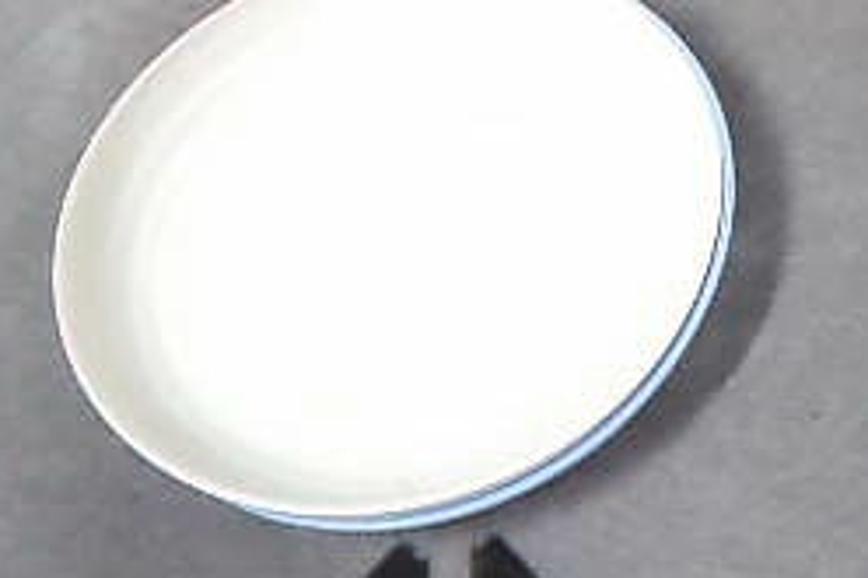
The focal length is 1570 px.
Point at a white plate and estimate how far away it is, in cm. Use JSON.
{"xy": [393, 225], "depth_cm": 49.1}
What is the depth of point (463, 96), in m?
0.508
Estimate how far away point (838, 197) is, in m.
0.459
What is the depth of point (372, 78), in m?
0.522
